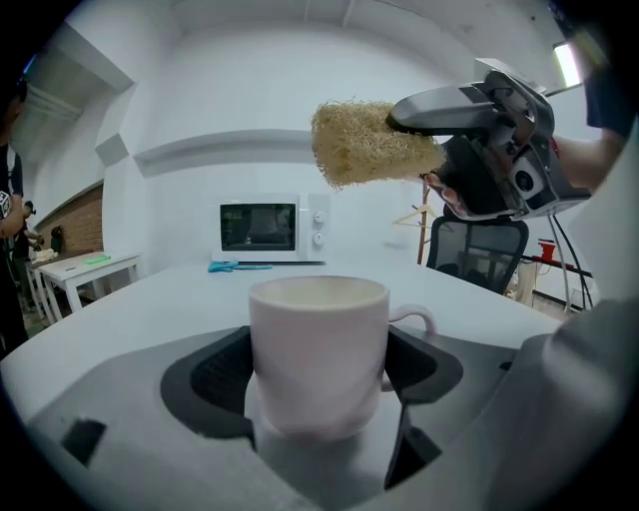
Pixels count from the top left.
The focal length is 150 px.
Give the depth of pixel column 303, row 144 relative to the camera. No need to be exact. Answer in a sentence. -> The range from the camera to pixel column 303, row 144 is 88cm.
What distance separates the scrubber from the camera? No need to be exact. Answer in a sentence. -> The range from the camera to the scrubber is 8cm.
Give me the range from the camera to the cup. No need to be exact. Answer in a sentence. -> Along the camera's viewing axis, the cup is 7cm out.
